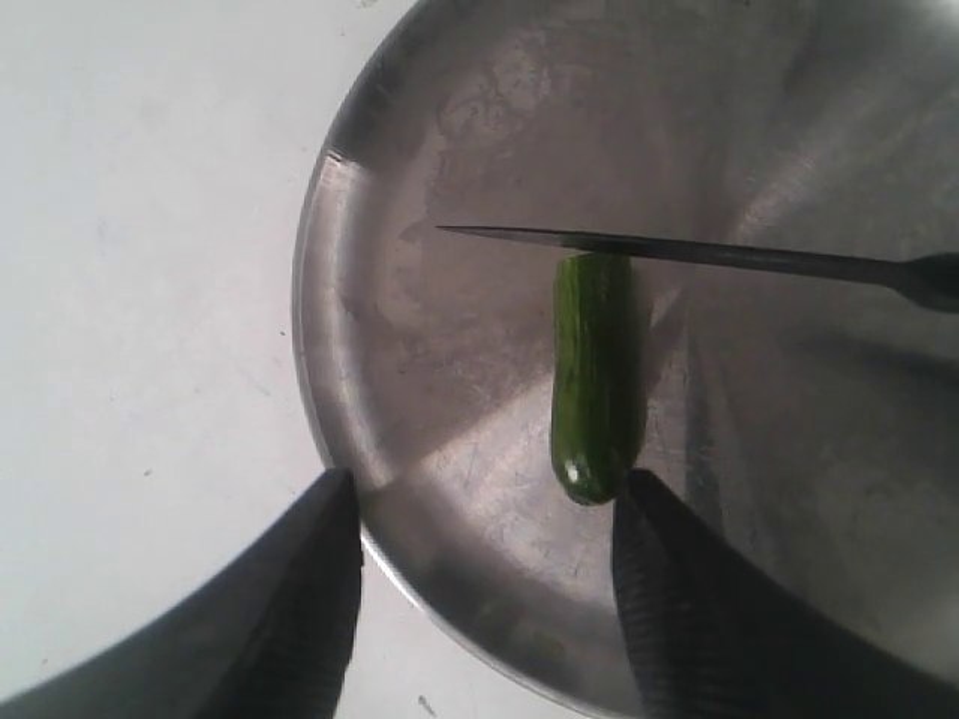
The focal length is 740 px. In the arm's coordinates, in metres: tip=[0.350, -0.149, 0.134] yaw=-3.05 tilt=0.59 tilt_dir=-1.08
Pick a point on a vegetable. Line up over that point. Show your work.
Vegetable: pixel (597, 385)
Going straight down, the gripper lands at: (565, 495)
Gap right in the picture ~ 0.010 m
Gap up in the picture ~ 0.030 m
Picture right, in the arm's axes = (cos(yaw), sin(yaw)) = (cos(-3.05), sin(-3.05)) = (-0.996, -0.091)
Picture up, in the arm's axes = (-sin(yaw), cos(yaw)) = (0.091, -0.996)
Move = gap right * picture right + gap up * picture up = 0.010 * (-0.996, -0.091) + 0.030 * (0.091, -0.996) = (-0.007, -0.031) m
New position = tip + move = (0.350, -0.149) + (-0.007, -0.031) = (0.343, -0.180) m
Length of the move = sqrt((-0.007)**2 + (-0.031)**2) = 0.032 m
Lined up before moving (within 0.02 m)? 0.032 >= 0.02, so no
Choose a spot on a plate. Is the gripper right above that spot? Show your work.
Plate: pixel (790, 126)
Going straight down, the gripper lands at: (565, 495)
Gap right in the picture ~ 0.070 m
Gap up in the picture ~ 0.112 m
Picture right, in the arm's axes = (cos(yaw), sin(yaw)) = (cos(-3.05), sin(-3.05)) = (-0.996, -0.091)
Picture up, in the arm's axes = (-sin(yaw), cos(yaw)) = (0.091, -0.996)
Move = gap right * picture right + gap up * picture up = 0.070 * (-0.996, -0.091) + 0.112 * (0.091, -0.996) = (-0.060, -0.118) m
New position = tip + move = (0.350, -0.149) + (-0.060, -0.118) = (0.290, -0.267) m
Length of the move = sqrt((-0.060)**2 + (-0.118)**2) = 0.132 m
Lined up (within 0.02 m)? 0.132 >= 0.02, so no
